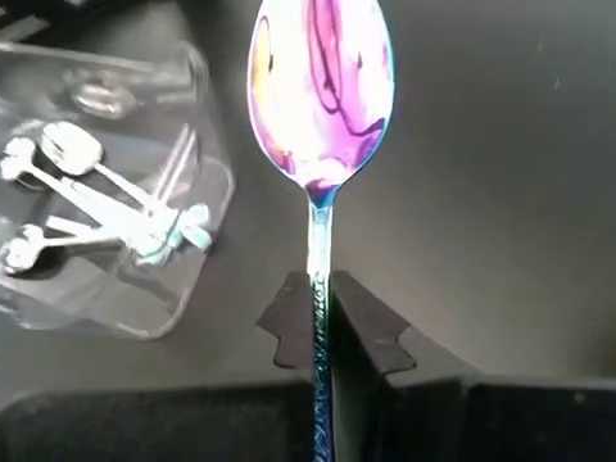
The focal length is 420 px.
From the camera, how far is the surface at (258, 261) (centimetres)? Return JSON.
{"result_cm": 30}
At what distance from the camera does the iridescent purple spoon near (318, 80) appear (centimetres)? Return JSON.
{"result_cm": 11}
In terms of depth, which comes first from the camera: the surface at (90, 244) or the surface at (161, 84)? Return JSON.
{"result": "surface at (90, 244)"}
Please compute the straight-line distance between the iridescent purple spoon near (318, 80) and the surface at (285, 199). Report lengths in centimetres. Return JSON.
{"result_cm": 20}
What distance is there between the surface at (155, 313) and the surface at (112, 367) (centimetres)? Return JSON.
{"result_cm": 5}
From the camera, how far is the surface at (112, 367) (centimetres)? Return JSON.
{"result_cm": 28}
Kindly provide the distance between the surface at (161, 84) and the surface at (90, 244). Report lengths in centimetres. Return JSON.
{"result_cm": 16}
